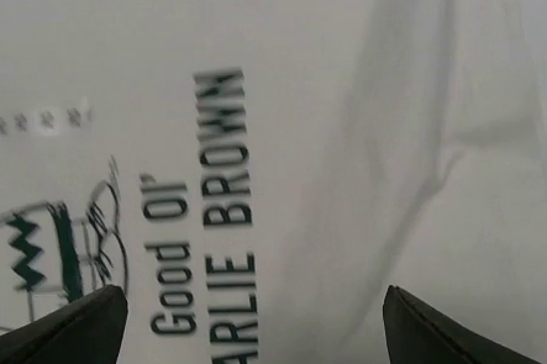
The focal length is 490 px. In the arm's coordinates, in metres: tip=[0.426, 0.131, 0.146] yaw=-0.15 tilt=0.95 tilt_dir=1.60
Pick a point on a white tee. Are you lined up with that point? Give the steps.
White tee: pixel (253, 133)
Spot straight below the gripper: (318, 283)
Error right in the picture ≈ -0.037 m
Error up in the picture ≈ 0.086 m
Picture right, in the arm's axes = (cos(yaw), sin(yaw)) = (cos(-0.15), sin(-0.15)) = (0.989, -0.149)
Picture up, in the arm's axes = (-sin(yaw), cos(yaw)) = (0.149, 0.989)
Move = error right · picture right + error up · picture up = -0.037 · (0.989, -0.149) + 0.086 · (0.149, 0.989) = (-0.024, 0.091) m
Target = tip + move = (0.426, 0.131) + (-0.024, 0.091) = (0.402, 0.222) m
Length of the move = √((-0.024)² + 0.091²) = 0.094 m
Lined up (within 0.02 m)? 0.094 ≥ 0.02, so no
